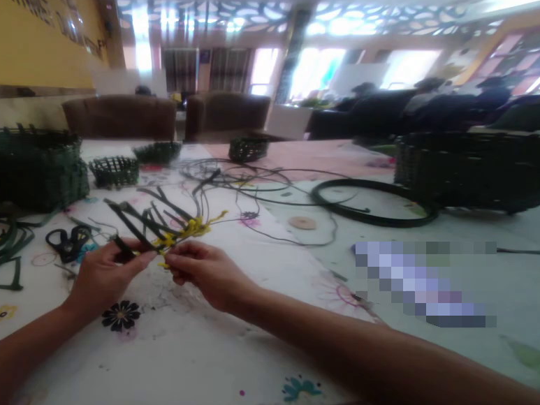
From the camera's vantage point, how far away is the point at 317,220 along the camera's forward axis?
1.898 feet

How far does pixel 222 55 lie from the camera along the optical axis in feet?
14.975

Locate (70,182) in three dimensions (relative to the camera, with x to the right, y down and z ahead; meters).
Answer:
(-0.441, -0.067, 0.379)

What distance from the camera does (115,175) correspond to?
1.875 feet

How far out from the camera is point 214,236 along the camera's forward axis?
1.423 ft

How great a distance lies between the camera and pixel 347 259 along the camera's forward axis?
1.554ft

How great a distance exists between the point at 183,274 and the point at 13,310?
253mm

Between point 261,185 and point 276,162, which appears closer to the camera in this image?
point 261,185

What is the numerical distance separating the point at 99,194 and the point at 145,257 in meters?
0.441

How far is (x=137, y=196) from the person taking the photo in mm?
531

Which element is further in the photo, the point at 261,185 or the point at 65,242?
the point at 261,185

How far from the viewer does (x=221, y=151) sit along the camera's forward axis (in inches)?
40.52

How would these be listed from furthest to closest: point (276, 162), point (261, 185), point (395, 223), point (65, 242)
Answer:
point (276, 162)
point (261, 185)
point (395, 223)
point (65, 242)

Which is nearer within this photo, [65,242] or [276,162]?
[65,242]

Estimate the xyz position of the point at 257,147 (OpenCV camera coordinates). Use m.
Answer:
(-0.053, -0.294, 0.945)

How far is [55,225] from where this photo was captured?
33.8cm

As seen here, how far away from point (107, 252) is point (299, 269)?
0.309 meters

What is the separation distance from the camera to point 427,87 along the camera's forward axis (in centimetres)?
391.1

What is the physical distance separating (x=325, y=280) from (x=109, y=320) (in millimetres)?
329

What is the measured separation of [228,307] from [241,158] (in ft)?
2.616

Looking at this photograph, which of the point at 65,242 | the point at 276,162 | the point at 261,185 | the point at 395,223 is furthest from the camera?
the point at 276,162

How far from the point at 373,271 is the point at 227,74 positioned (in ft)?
20.413

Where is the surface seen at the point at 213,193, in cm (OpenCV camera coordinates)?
(-15.2, -3.5, 60.5)
